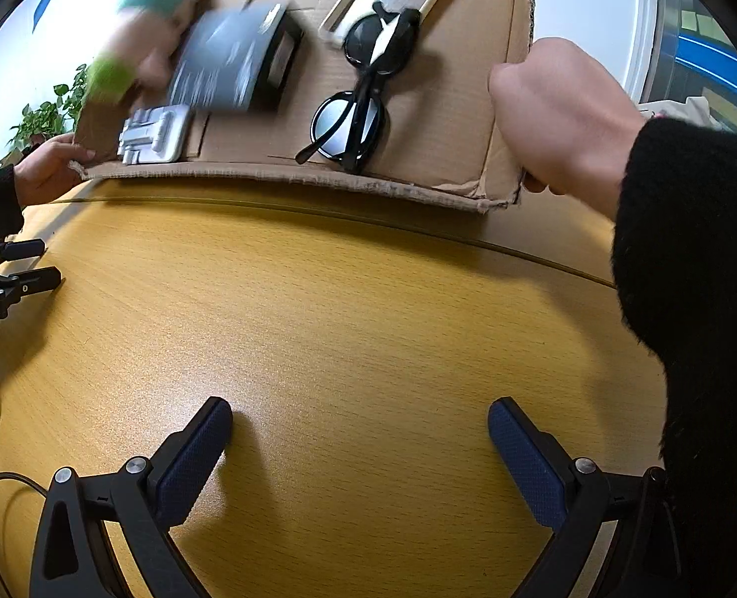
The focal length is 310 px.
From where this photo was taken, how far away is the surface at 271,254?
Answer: About 16.5 cm
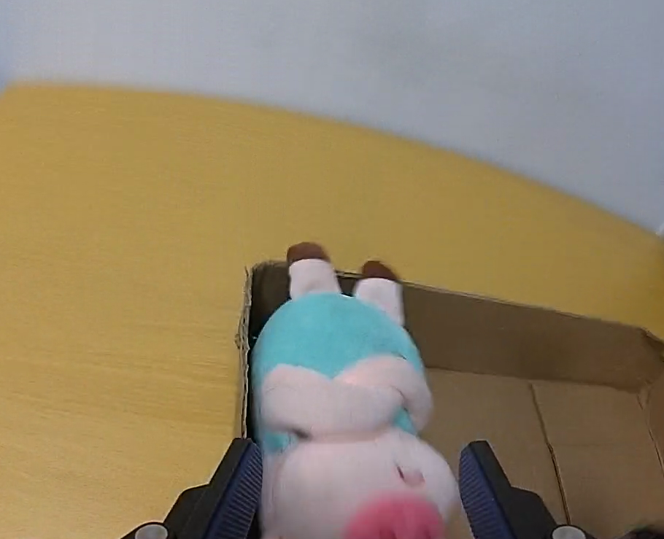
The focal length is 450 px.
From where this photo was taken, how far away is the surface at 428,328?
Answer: About 32.4 cm
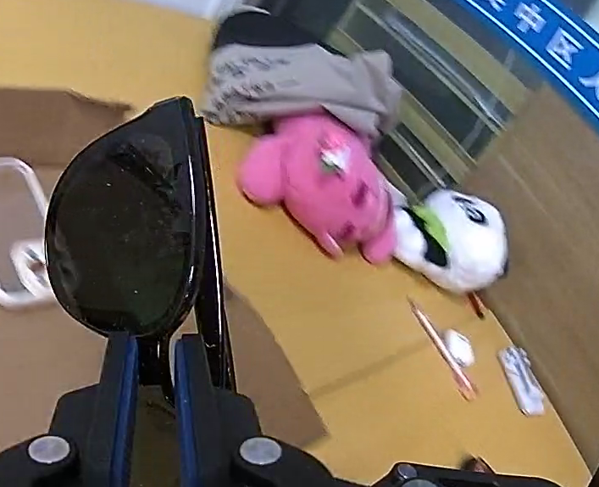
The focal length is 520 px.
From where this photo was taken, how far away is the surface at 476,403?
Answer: About 62.4 cm
